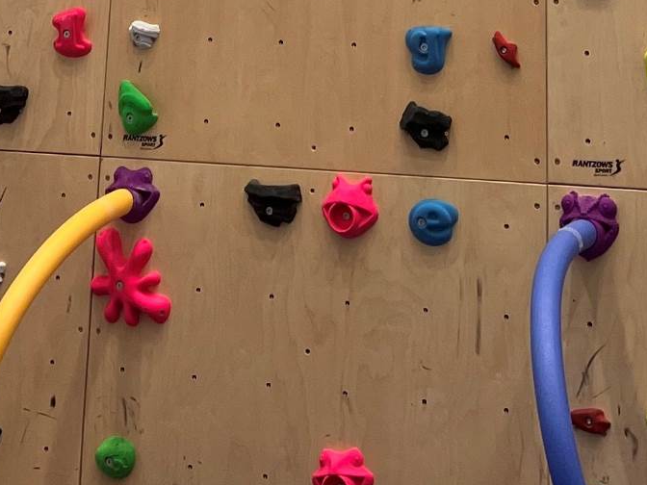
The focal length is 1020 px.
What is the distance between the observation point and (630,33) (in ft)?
5.31

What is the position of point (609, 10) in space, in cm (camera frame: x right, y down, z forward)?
(45, -37, 162)

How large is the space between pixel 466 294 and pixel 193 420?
49 centimetres

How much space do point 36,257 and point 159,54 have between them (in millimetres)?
460

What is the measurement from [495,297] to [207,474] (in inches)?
21.4

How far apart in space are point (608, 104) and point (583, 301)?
0.31m

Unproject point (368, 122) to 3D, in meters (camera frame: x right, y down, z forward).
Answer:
(0.07, -0.20, 1.66)

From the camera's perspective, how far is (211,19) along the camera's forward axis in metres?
1.70

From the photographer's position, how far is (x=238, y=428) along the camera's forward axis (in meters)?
1.68

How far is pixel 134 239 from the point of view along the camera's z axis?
1.70 m

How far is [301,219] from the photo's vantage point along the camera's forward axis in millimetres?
1671

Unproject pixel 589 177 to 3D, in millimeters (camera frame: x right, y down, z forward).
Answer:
(415, -103, 1618)

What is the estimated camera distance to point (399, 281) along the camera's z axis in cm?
165

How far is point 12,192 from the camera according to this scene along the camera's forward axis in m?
1.72

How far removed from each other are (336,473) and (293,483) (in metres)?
0.08

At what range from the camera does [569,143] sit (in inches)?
63.8

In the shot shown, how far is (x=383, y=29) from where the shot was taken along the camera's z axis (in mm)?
1663

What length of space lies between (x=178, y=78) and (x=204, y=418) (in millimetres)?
564
